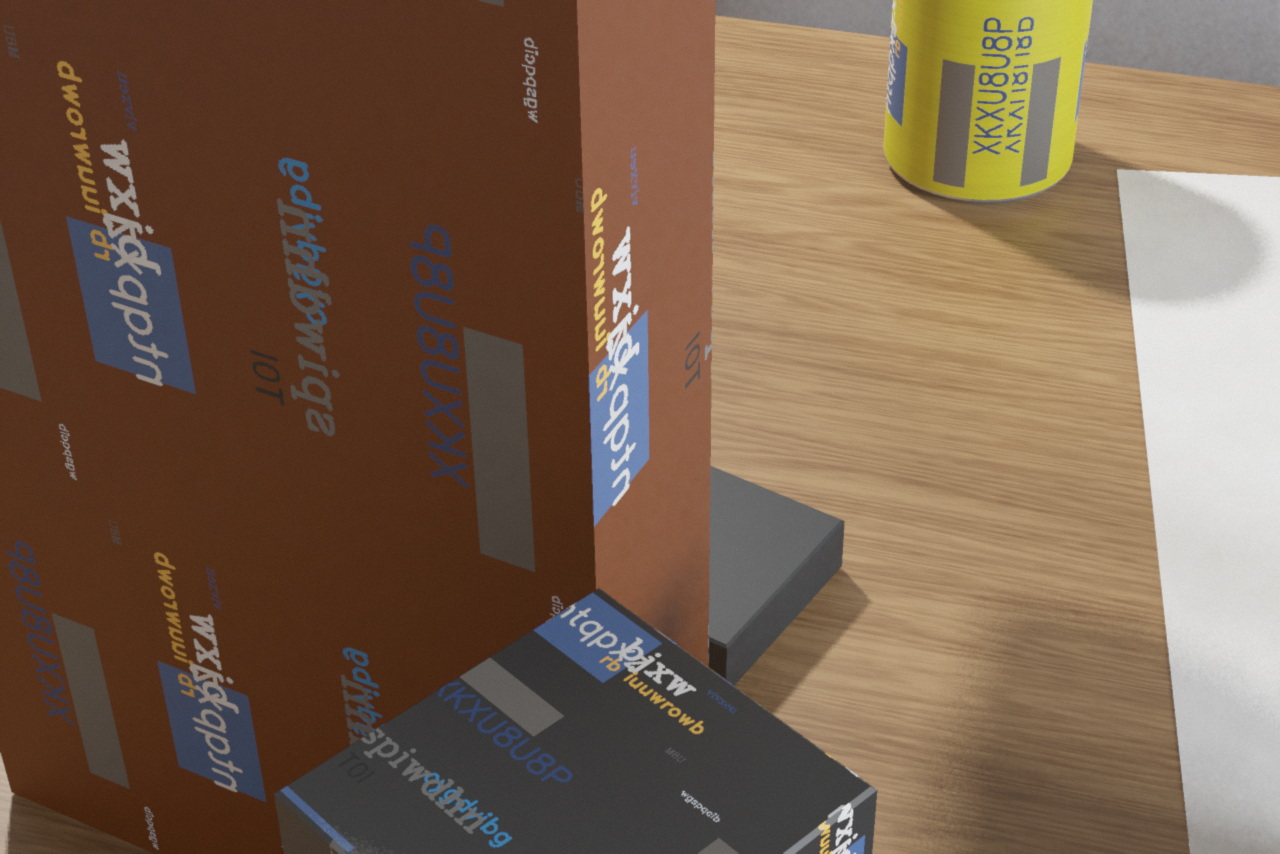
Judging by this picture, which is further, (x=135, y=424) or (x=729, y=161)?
(x=729, y=161)

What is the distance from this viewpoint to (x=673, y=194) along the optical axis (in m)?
0.427

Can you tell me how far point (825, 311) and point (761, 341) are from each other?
0.030m

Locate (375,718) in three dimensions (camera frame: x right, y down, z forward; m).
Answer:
(-0.061, 0.068, 0.511)

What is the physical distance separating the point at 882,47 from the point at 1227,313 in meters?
0.226

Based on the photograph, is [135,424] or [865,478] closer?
[135,424]

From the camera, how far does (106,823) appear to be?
59.9 cm

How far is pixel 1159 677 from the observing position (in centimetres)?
64.5

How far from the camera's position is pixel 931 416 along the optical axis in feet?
2.441

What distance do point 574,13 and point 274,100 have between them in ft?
0.240

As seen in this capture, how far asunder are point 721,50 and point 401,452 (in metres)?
0.527

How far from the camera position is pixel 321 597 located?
0.495 meters

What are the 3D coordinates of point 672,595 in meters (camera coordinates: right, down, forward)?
(0.007, 0.038, 0.492)

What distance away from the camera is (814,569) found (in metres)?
0.665

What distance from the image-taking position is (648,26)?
1.297 ft

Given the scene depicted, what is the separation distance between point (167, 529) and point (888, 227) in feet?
1.308

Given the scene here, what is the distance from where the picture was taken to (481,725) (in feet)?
1.198

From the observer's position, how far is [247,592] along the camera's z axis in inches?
19.96

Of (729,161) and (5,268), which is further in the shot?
(729,161)

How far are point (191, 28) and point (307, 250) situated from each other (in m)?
0.048

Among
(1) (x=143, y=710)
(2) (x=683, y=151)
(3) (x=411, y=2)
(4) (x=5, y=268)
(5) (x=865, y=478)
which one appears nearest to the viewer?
(3) (x=411, y=2)

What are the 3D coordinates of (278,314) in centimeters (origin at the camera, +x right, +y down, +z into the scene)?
(-7.3, -2.3, 44.7)

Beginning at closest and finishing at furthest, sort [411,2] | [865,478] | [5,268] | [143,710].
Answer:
[411,2]
[5,268]
[143,710]
[865,478]
